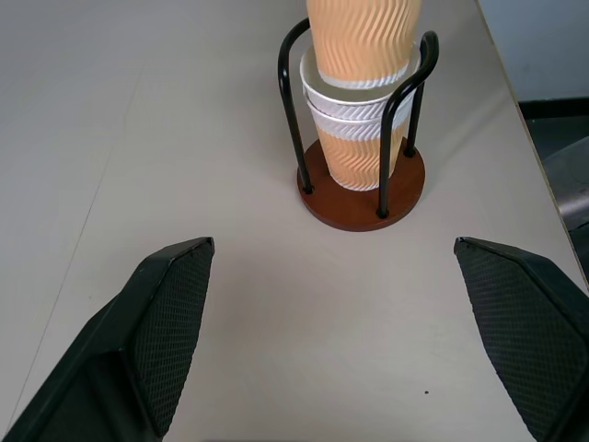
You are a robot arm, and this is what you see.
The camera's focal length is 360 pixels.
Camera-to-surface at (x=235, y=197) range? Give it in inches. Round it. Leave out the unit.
12

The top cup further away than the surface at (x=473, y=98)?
No.

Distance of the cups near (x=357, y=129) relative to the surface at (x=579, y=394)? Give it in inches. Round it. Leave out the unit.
7

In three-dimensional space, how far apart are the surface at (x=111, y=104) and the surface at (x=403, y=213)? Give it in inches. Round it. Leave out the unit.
14

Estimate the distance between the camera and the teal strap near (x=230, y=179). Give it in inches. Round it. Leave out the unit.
Not in view.

